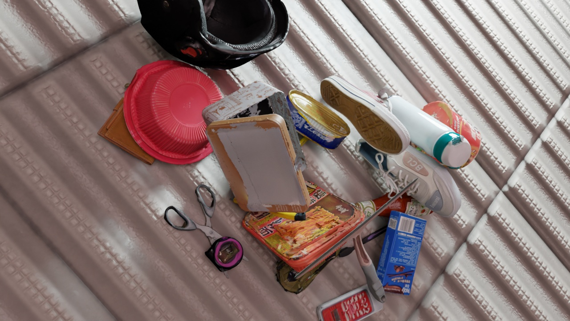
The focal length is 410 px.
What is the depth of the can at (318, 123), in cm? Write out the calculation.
Edge pixels: (286, 97), (345, 137)
Actual size across the line of sight ~ 14.5 cm
Apparent size = sqrt((345 - 286)**2 + (137 - 97)**2) = 71 px
Depth = focal length * actual size / apparent size = 410 * 14.5 / 71 = 83.7 cm
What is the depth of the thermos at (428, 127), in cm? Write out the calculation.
Edge pixels: (385, 101), (469, 157)
Actual size across the line of sight ~ 20.7 cm
Apparent size = sqrt((469 - 385)**2 + (157 - 101)**2) = 101 px
Depth = focal length * actual size / apparent size = 410 * 20.7 / 101 = 84.0 cm
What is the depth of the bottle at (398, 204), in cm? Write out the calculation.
Edge pixels: (355, 203), (432, 212)
Actual size across the line of sight ~ 16.0 cm
Apparent size = sqrt((432 - 355)**2 + (212 - 203)**2) = 78 px
Depth = focal length * actual size / apparent size = 410 * 16.0 / 78 = 84.1 cm
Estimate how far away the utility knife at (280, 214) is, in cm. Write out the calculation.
Edge pixels: (233, 202), (305, 217)
Actual size across the line of sight ~ 13.1 cm
Apparent size = sqrt((305 - 233)**2 + (217 - 202)**2) = 74 px
Depth = focal length * actual size / apparent size = 410 * 13.1 / 74 = 72.6 cm
